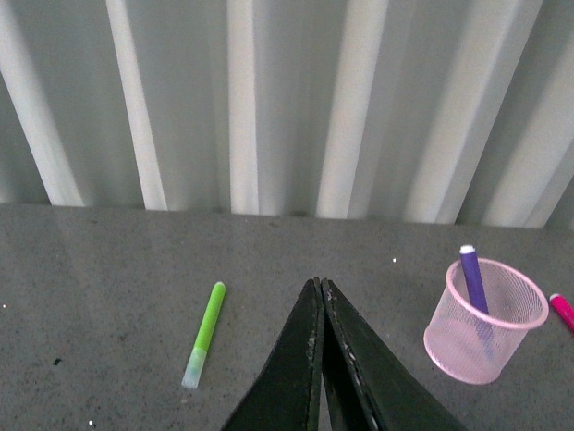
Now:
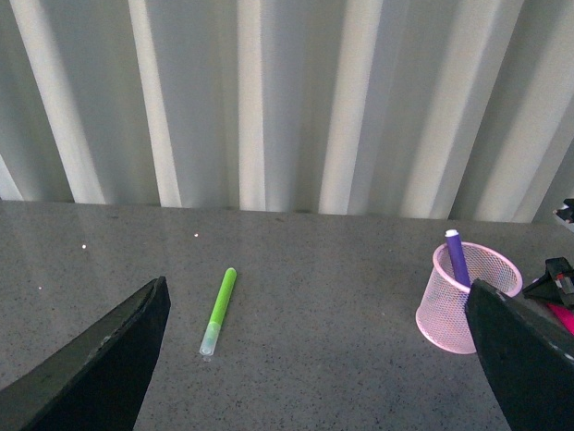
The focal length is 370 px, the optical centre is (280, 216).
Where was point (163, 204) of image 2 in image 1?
[147, 207]
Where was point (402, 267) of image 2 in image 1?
[407, 280]
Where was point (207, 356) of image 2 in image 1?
[190, 389]
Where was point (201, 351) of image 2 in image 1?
[184, 384]
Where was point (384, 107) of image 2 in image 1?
[390, 103]
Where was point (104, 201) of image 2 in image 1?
[83, 203]
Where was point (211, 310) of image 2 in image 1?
[196, 332]
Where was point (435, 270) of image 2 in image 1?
[448, 291]
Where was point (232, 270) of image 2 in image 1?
[221, 285]
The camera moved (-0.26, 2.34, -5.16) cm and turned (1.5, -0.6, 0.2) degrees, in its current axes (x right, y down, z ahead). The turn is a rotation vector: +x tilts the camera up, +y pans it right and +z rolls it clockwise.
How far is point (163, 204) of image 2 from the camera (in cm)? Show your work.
Match in image 1: (147, 207)
Lens distortion: small
Corrected for the turn = (147, 207) rotated by (-1.5, 0.6, -0.2) degrees = (151, 217)
Shift in y = 217 - 204 = 13 px
Pixels from centre = 217 - 216 = 1 px
Depth = (focal length * move down - pixels from centre * move ahead) / shift = (370 * 2.34 - 1 * (-5.16)) / 13 = (865.8 - (-5.16)) / 13 = 870.96 / 13 = 67.0 cm
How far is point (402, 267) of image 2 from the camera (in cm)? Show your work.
Match in image 1: (407, 280)
Lens distortion: small
Corrected for the turn = (407, 280) rotated by (-1.5, 0.6, -0.2) degrees = (412, 290)
Shift in y = 290 - 267 = 23 px
Pixels from centre = 290 - 216 = 74 px
Depth = (focal length * move down - pixels from centre * move ahead) / shift = (370 * 2.34 - 74 * (-5.16)) / 23 = (865.8 - (-381.84)) / 23 = 1247.64 / 23 = 54.2 cm
